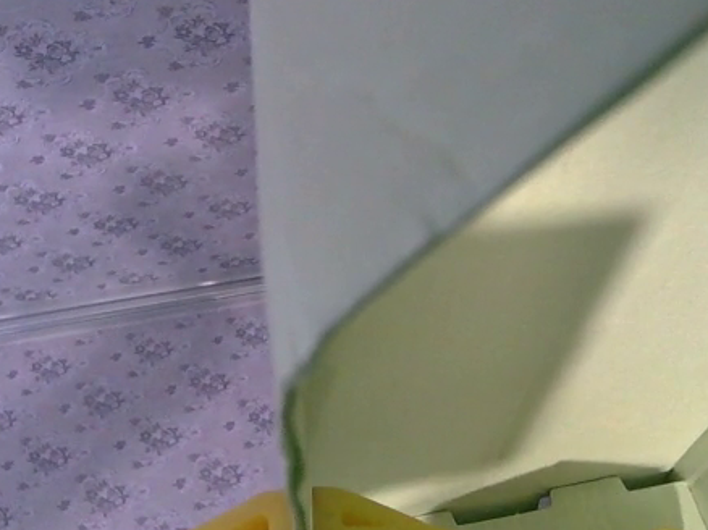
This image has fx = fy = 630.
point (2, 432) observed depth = 71 cm
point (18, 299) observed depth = 76 cm
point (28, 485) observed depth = 68 cm
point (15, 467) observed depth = 69 cm
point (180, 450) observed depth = 72 cm
